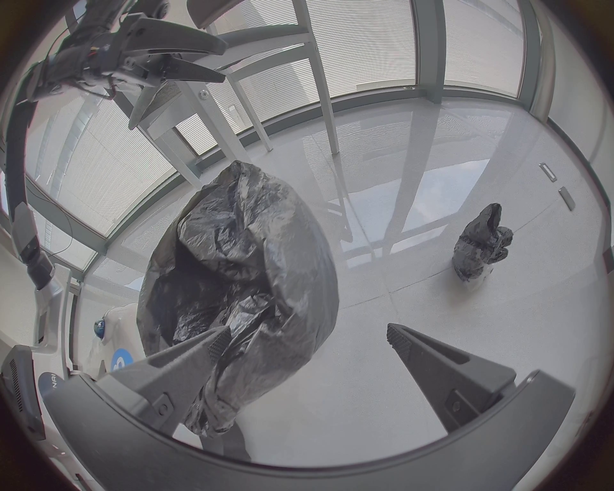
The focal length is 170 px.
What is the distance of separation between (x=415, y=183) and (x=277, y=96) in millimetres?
798

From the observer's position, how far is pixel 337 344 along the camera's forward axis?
1.024 feet

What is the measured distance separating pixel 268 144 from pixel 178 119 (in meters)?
0.561

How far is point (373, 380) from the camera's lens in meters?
0.259

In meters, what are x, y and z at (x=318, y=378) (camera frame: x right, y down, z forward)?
(0.024, 0.279, 0.289)

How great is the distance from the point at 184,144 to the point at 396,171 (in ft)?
3.518

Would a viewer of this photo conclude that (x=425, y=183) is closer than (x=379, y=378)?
No

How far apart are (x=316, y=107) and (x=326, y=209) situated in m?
0.651

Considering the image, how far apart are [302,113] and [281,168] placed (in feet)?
1.285

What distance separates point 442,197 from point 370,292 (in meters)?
0.352

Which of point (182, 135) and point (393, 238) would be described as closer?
point (393, 238)

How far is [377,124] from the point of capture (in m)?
0.607

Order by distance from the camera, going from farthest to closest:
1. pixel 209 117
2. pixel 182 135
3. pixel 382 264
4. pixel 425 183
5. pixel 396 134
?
pixel 182 135, pixel 396 134, pixel 425 183, pixel 382 264, pixel 209 117

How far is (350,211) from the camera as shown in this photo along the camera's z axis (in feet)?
1.466

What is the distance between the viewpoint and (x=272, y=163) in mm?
656

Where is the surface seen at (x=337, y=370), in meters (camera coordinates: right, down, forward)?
(0.064, 0.257, 0.288)

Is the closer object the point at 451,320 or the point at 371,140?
the point at 451,320

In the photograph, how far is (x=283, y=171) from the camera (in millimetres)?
608

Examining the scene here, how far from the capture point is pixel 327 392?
10.66 inches

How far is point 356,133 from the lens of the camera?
2.000 feet

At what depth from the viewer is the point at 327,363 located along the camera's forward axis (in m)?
0.299

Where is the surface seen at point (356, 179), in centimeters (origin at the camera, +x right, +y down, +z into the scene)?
(15.9, -21.3, 49.4)

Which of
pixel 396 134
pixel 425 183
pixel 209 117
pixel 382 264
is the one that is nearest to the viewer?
pixel 209 117
